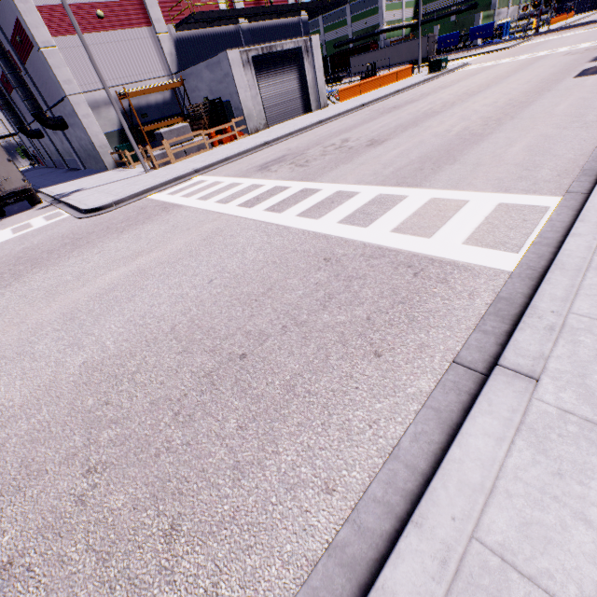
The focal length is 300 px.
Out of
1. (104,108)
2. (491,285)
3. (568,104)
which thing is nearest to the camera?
(491,285)

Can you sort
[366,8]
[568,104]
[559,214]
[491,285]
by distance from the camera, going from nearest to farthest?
[491,285] → [559,214] → [568,104] → [366,8]

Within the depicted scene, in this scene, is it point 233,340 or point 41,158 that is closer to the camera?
point 233,340

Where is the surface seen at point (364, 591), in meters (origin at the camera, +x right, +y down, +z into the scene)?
(0.44, 1.98, 2.01)

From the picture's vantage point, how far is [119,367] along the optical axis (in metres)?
4.54

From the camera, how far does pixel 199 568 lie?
2.36 m

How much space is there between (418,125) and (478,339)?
13.6 metres

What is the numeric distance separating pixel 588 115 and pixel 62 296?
16.0m

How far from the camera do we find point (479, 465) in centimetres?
226

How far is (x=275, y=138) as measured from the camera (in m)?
18.2

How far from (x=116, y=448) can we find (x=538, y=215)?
7.45 metres

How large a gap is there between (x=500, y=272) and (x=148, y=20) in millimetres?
30378

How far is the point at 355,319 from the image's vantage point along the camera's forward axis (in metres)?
4.26

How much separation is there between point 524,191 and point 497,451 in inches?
241

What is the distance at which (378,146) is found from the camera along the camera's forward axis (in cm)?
1201

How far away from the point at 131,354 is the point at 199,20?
2766 cm

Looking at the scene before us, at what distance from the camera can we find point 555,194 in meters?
5.89

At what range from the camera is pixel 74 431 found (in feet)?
12.2

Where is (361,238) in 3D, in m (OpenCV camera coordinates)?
(1.30, -1.24, 6.16)

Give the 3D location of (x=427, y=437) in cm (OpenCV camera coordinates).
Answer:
(117, 126, 271)

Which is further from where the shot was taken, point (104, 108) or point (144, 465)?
point (104, 108)

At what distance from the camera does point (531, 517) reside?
198 cm

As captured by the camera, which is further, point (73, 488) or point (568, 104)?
point (568, 104)
